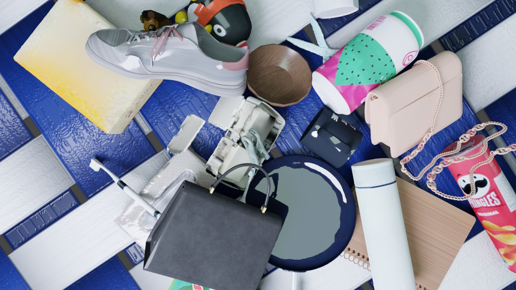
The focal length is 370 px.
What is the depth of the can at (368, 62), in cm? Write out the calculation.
Edge pixels: (321, 100), (415, 21)
Physical size ≈ 19.3 cm
Size in the image = √((415 − 321)² + (100 − 21)²) = 123 px
Distance from the camera = focal length × physical size ÷ size in the image = 370 × 19.3 ÷ 123 = 58.1 cm
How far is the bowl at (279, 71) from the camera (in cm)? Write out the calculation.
Edge pixels: (246, 75), (311, 75)
Physical size ≈ 10.8 cm
Size in the image = 311 − 246 = 65 px
Distance from the camera = focal length × physical size ÷ size in the image = 370 × 10.8 ÷ 65 = 61.5 cm
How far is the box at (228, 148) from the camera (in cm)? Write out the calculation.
Edge pixels: (167, 145), (245, 188)
Physical size ≈ 14.0 cm
Size in the image = √((245 − 167)² + (188 − 145)²) = 89 px
Distance from the camera = focal length × physical size ÷ size in the image = 370 × 14.0 ÷ 89 = 58.2 cm
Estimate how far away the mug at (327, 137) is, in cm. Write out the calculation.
Edge pixels: (309, 123), (352, 154)
Physical size ≈ 8.6 cm
Size in the image = √((352 − 309)² + (154 − 123)²) = 53 px
Distance from the camera = focal length × physical size ÷ size in the image = 370 × 8.6 ÷ 53 = 60.0 cm
